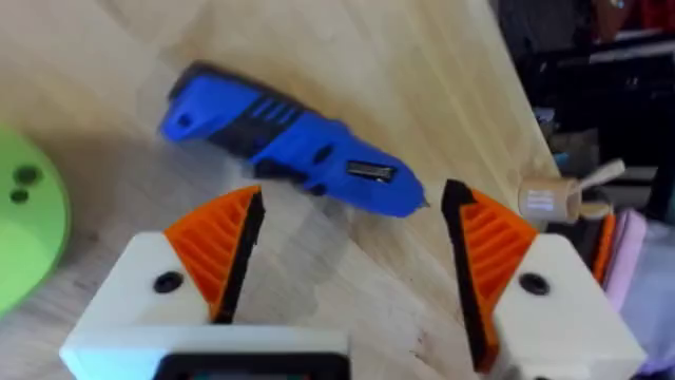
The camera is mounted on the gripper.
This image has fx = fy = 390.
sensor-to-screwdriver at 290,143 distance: 232 millimeters
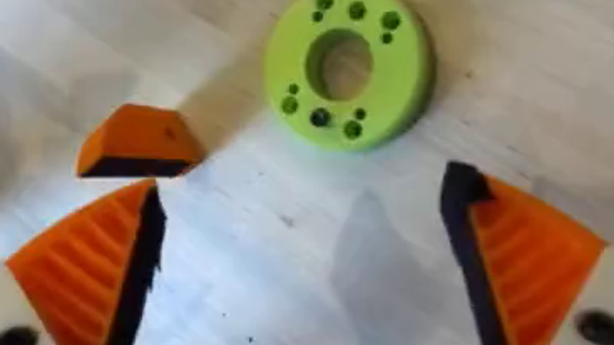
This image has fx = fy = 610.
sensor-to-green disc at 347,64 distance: 343 millimeters
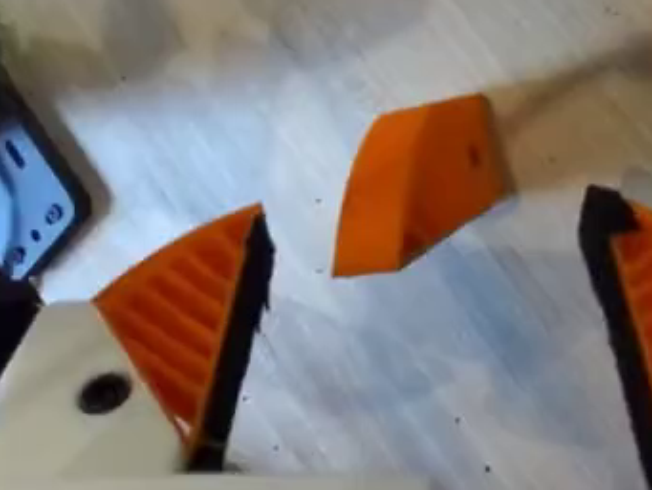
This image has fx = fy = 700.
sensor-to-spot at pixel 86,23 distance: 334 millimeters
